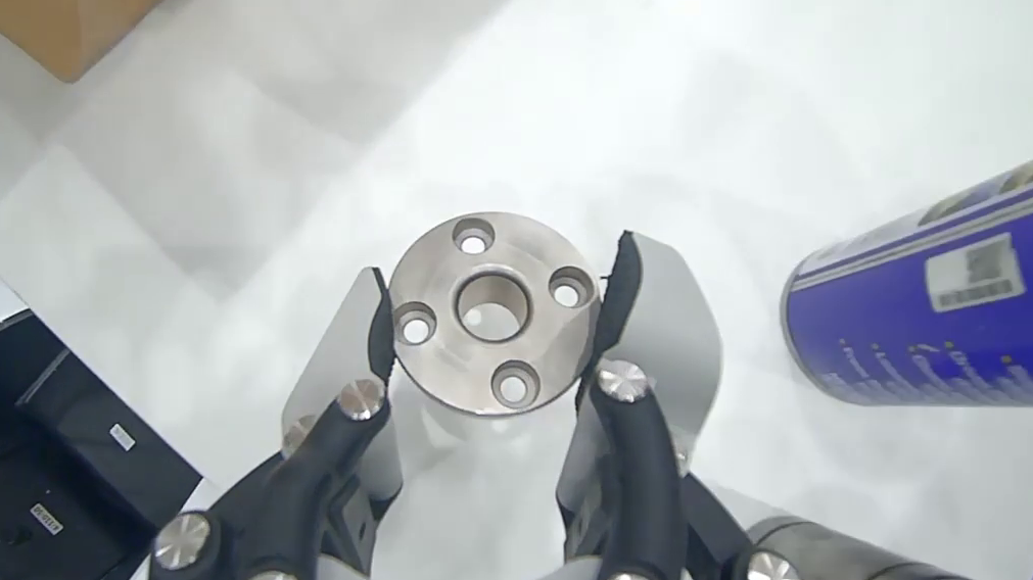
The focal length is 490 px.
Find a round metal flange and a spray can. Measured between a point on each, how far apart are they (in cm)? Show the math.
Round metal flange: at (495, 302), depth ≈ 13.1 cm
Spray can: at (981, 264), depth ≈ 10.7 cm
Offset across the image ≈ 11.7 cm
Depth offset = 13.1 - 10.7 = 2.4 cm
Straight-line distance = sqrt(offset across the image^2 + depth offset^2) = sqrt(11.7^2 + 2.4^2) = 11.9 cm
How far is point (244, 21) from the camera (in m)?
0.235
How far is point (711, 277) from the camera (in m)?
0.197
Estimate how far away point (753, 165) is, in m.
0.207
